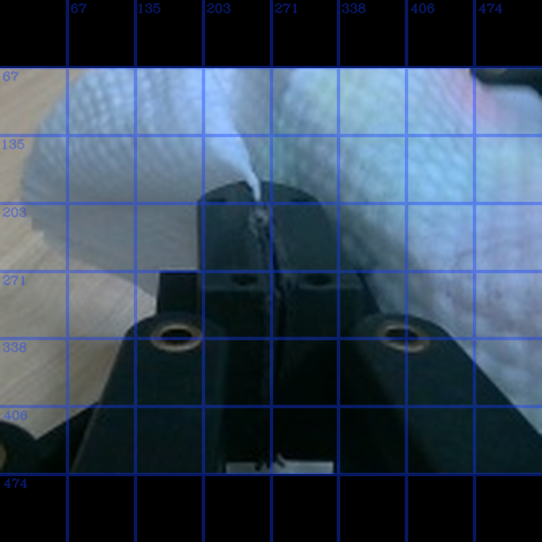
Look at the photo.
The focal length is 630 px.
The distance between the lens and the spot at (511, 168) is 106mm.
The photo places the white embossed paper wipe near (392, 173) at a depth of 101mm.
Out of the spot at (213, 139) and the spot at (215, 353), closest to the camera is the spot at (215, 353).
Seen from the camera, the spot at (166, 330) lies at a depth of 73mm.
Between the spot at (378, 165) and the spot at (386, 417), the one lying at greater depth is the spot at (378, 165).
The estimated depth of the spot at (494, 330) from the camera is 95mm.
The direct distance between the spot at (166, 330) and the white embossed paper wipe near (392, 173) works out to 47mm.
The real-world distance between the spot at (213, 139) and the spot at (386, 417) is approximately 67mm.
